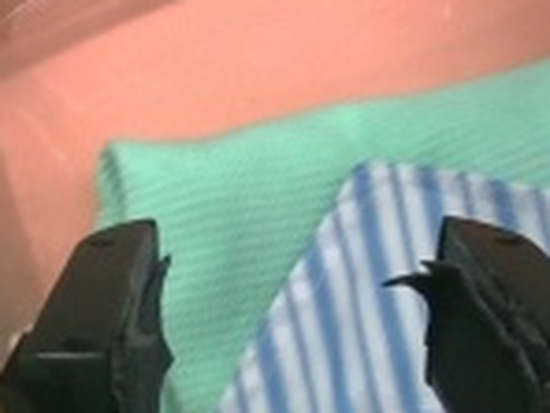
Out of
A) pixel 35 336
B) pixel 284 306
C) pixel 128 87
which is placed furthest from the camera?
pixel 128 87

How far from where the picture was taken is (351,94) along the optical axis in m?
0.246

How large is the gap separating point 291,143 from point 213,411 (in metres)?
0.070

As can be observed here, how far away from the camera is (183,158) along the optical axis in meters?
0.200

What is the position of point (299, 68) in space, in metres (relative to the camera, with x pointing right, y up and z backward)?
(0.007, 0.041, -0.252)

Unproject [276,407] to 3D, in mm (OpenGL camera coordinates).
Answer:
(0, -45, -178)

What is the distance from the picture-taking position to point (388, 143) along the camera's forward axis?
207mm

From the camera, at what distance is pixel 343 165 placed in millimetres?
206

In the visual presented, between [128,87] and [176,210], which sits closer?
[176,210]

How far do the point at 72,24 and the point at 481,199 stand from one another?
0.480ft

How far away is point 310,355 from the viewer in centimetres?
18.3

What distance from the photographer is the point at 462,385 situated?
0.100m

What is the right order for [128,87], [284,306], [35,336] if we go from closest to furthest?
[35,336] < [284,306] < [128,87]

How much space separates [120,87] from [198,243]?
3.24 inches

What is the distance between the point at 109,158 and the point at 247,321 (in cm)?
5.4

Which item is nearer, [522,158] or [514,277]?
[514,277]

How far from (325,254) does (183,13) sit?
4.27 inches

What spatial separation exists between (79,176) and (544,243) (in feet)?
0.440

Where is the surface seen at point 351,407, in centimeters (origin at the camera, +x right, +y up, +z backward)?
(1.7, -4.5, -17.8)

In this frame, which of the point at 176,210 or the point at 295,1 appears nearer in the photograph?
the point at 176,210

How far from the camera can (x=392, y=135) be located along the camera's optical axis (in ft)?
0.684

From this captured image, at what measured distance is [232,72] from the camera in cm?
25.3

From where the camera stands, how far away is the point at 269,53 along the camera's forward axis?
0.836 feet
